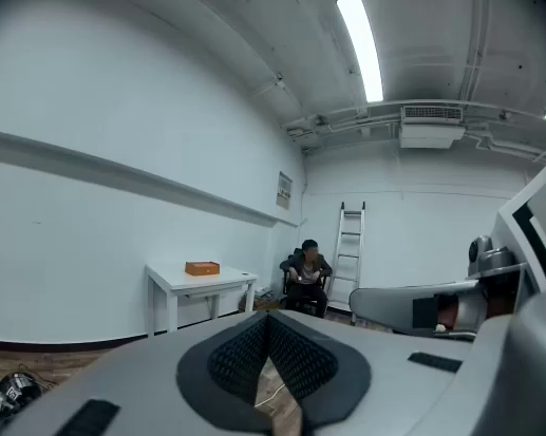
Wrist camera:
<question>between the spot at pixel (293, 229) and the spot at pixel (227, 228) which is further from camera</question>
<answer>The spot at pixel (293, 229)</answer>
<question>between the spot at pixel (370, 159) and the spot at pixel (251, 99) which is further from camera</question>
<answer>The spot at pixel (370, 159)</answer>
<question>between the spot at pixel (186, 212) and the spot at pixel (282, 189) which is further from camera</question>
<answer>The spot at pixel (282, 189)</answer>
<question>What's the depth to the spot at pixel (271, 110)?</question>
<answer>8.0 ft</answer>
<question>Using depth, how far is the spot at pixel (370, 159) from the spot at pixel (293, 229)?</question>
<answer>6.6 ft</answer>
